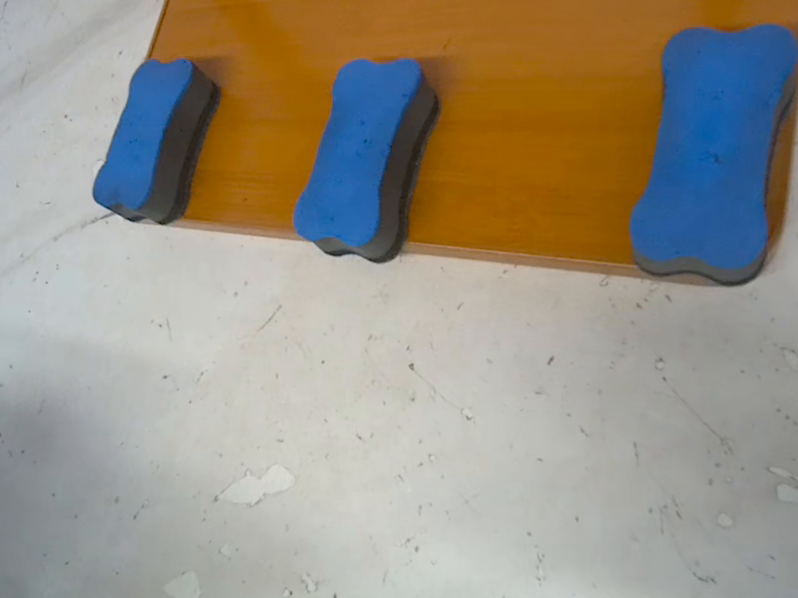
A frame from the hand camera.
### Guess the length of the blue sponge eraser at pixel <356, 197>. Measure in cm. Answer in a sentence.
It's 7.2 cm long.

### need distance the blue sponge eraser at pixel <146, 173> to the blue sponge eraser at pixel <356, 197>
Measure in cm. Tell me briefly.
roughly 11.1 cm

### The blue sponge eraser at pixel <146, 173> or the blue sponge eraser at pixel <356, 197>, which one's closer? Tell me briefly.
Should be the blue sponge eraser at pixel <356, 197>.

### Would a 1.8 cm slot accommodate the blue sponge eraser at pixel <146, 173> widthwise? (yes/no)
no

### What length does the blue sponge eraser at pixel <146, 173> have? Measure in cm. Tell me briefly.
Maybe 7.3 cm.

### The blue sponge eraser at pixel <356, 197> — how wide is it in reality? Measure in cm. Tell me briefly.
Probably around 3.7 cm.

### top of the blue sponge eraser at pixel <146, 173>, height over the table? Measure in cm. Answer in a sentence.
Its top is 3.2 cm up.

